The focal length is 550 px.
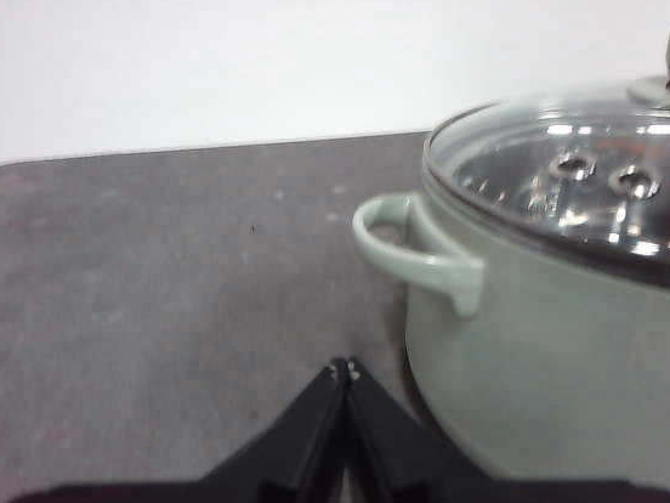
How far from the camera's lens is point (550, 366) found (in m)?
0.19

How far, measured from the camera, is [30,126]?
0.72 m

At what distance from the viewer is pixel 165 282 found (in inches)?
17.34

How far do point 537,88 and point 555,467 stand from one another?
709mm

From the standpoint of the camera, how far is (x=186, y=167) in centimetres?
68.8

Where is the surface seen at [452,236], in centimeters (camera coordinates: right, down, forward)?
(4.7, -0.6, 21.9)

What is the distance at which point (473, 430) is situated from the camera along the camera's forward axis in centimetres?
23.8

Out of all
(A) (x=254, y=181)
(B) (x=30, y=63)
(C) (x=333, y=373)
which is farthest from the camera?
(B) (x=30, y=63)

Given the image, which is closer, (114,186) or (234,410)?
(234,410)

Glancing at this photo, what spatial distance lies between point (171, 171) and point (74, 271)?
244 mm

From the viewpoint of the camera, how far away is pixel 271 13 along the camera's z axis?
70.6 centimetres

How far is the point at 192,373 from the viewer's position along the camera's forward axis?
1.115 ft

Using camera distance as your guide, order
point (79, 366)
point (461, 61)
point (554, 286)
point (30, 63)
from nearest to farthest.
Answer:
point (554, 286) → point (79, 366) → point (30, 63) → point (461, 61)

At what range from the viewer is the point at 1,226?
0.55m

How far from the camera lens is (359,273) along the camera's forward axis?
441mm

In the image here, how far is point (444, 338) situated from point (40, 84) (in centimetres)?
66.7

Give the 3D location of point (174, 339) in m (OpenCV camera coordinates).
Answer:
(-0.108, 0.059, 0.371)

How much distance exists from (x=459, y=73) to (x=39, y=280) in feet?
1.95

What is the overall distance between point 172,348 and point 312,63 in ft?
1.63

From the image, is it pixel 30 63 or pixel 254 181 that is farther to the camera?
pixel 30 63

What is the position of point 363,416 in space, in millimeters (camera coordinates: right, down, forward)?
(5, 30, 99)

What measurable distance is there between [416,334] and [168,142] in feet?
1.91

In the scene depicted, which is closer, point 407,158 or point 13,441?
point 13,441
